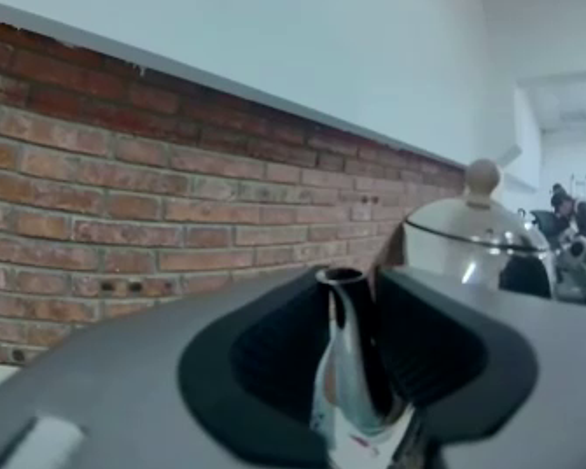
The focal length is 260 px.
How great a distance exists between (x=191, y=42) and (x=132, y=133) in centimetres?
21.7

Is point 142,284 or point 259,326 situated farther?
point 142,284

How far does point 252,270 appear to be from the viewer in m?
0.725

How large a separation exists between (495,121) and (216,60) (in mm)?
1806

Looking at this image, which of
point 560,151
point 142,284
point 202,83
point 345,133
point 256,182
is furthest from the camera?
point 560,151

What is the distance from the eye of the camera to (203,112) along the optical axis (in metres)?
0.539

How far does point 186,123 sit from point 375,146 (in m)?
0.668

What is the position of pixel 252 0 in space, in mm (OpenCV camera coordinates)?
(-102, -446, 393)

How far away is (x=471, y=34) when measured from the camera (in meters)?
1.080

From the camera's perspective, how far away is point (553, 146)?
4289 mm

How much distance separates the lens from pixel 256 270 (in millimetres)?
732

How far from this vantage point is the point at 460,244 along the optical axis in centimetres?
11.6

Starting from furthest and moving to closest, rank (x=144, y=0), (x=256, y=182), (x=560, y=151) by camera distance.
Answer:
(x=560, y=151) → (x=256, y=182) → (x=144, y=0)

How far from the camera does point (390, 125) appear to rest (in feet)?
2.409

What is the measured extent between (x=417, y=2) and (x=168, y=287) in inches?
49.88

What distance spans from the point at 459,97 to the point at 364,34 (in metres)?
0.806

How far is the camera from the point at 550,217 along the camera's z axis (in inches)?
43.53

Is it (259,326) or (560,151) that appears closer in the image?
(259,326)

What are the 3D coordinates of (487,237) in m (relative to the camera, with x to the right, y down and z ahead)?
(0.095, 0.007, 0.113)

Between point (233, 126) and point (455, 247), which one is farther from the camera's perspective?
point (233, 126)

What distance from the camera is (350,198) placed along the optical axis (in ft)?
2.918

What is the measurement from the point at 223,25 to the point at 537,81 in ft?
6.733

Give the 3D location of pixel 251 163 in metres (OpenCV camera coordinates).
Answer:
(-0.107, -0.170, 0.643)
